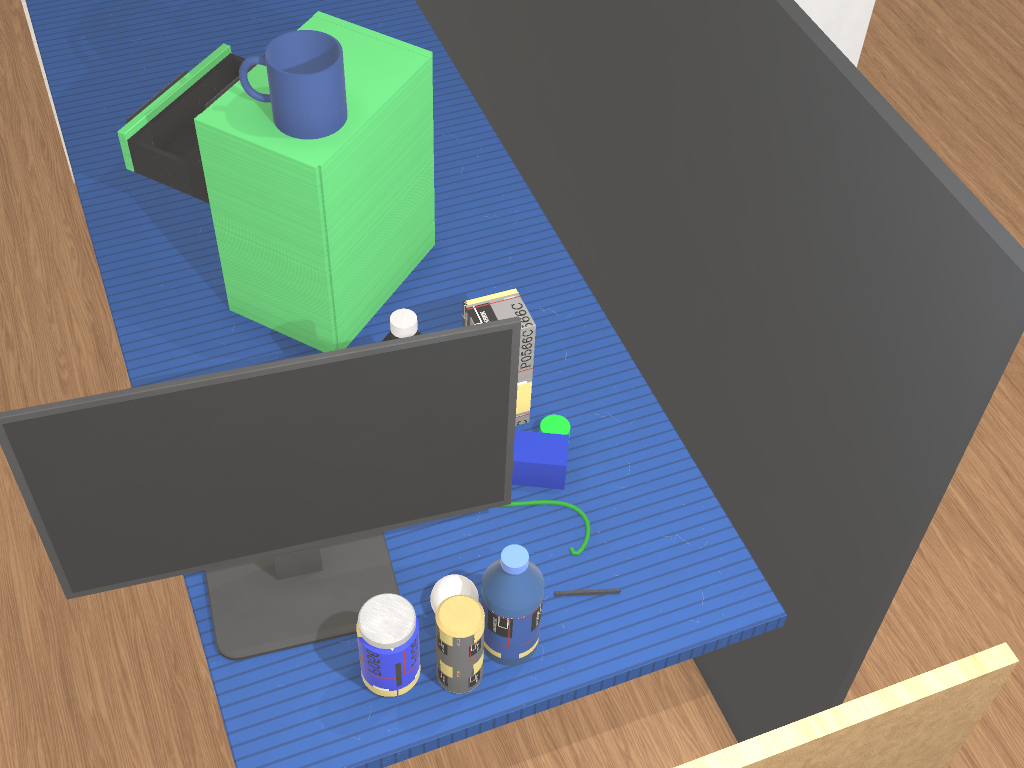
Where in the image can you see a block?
(540, 459)

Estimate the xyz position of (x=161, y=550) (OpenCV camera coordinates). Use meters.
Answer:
(-0.387, 0.184, 1.440)

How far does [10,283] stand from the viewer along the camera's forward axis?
2.865 metres

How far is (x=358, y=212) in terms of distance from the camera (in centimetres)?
169.6

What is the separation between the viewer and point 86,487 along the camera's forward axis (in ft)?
4.351

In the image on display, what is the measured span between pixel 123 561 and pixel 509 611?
42.8 cm

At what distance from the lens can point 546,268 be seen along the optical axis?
1942mm

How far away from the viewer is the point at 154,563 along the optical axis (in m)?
1.454

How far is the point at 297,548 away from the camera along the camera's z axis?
151.0 centimetres

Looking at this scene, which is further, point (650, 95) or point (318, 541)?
point (650, 95)

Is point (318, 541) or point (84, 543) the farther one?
point (318, 541)

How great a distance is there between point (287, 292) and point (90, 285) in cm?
127.4

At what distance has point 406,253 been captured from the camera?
1.885 meters

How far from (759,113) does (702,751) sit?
113.5 centimetres

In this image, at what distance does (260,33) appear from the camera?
2302 millimetres

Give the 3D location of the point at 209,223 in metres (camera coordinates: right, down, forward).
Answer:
(-0.459, -0.244, 1.980)

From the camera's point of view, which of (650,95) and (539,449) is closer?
(539,449)

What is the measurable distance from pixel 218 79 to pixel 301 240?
0.352 m
